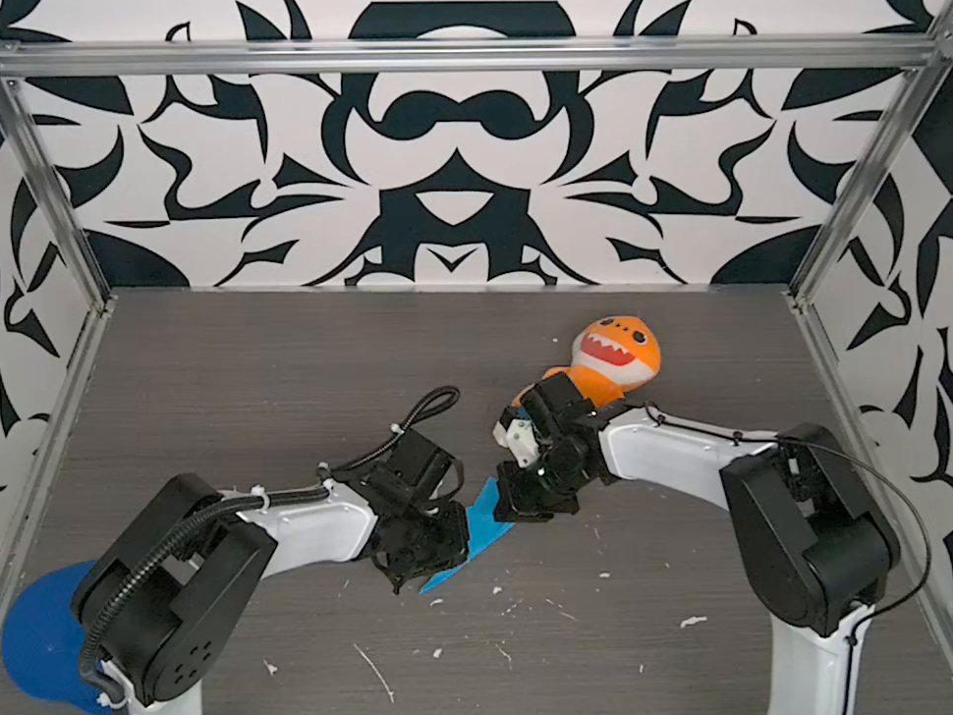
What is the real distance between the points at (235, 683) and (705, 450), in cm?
58.4
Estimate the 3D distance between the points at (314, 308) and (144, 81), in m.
0.431
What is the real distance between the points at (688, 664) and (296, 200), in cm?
84.3
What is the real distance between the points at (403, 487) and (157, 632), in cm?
32.7
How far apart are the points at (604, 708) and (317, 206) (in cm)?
80.8
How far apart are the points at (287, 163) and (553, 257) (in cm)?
45.9
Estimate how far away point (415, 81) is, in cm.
101.1
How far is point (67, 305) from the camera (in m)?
1.258
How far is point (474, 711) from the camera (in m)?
0.827
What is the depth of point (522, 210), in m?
1.182
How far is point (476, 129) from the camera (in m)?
1.068
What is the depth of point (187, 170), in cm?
111.4
